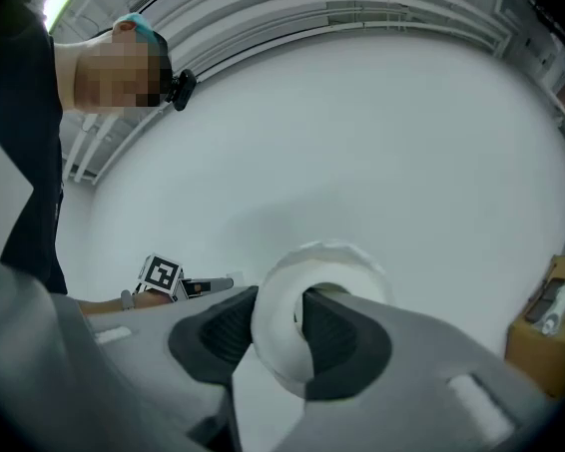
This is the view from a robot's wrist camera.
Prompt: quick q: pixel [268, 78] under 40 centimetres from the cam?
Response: no

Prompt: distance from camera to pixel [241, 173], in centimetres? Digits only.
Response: 53.0

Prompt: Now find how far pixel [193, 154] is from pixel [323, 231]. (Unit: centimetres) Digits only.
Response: 71.1

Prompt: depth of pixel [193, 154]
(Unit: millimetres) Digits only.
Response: 636

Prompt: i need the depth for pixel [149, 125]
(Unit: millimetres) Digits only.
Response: 950

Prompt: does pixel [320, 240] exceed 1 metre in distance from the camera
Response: no

